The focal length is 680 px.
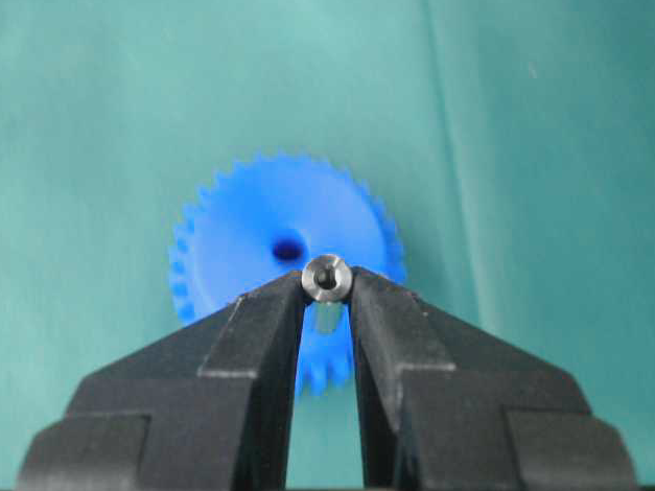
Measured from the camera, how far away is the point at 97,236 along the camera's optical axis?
0.28m

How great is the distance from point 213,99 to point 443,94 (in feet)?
0.33

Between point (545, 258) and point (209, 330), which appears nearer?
point (209, 330)

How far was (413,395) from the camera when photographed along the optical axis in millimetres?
84

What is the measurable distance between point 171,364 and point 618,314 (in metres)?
0.23

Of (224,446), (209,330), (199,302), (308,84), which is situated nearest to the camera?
(224,446)

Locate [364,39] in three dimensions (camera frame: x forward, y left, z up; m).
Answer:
(0.310, -0.017, 0.094)

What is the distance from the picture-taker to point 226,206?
242 millimetres

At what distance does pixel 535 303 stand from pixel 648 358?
0.05 m

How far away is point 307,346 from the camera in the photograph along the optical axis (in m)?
0.23

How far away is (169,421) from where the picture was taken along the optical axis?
0.08 meters

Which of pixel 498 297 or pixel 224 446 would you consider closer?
pixel 224 446

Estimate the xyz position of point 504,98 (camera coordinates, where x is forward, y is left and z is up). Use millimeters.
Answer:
(306, -79, 66)

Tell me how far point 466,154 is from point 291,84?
0.08 meters

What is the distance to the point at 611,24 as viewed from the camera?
1.056ft

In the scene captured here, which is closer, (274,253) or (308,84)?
(274,253)

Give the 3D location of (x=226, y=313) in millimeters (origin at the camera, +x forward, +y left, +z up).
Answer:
(115, 17, -12)

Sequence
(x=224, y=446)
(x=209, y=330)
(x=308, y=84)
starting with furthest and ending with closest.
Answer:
(x=308, y=84)
(x=209, y=330)
(x=224, y=446)

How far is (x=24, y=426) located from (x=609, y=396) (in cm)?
22.6

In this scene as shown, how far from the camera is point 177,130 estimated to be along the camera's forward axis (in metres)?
0.29

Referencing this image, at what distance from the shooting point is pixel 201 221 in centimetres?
24.0

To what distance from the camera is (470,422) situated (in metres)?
0.08
